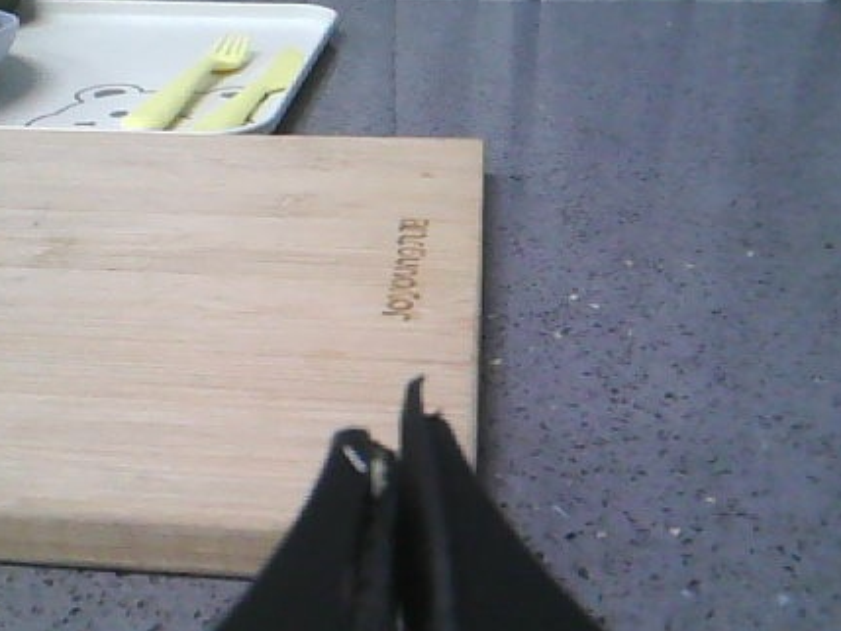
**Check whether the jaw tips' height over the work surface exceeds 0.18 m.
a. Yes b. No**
b.

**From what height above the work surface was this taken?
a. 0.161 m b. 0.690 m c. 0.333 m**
a.

